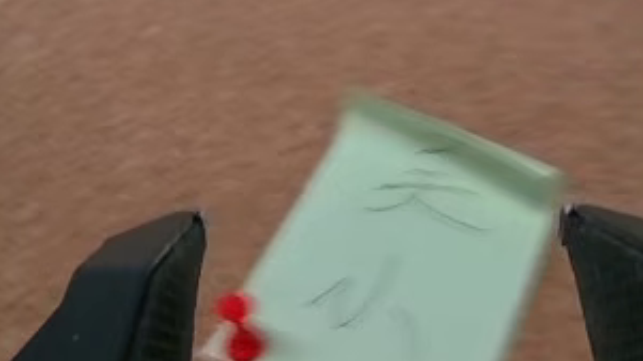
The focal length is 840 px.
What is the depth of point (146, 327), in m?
0.073
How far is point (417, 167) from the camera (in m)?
0.193
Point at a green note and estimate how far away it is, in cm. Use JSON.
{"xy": [398, 270], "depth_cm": 17.1}
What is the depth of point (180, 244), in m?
0.090
